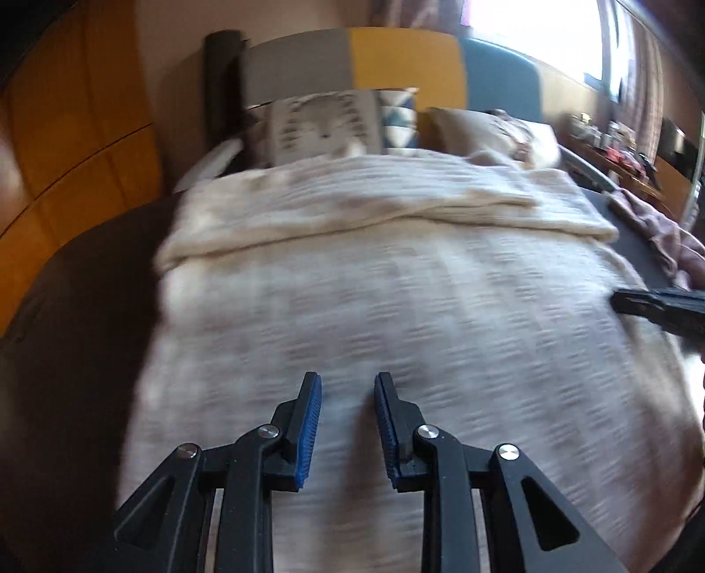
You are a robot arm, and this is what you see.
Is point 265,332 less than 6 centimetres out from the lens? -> No.
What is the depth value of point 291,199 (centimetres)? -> Maybe 22.7 centimetres.
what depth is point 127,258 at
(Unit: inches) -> Maybe 10.4 inches.
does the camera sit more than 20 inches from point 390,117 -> Yes.
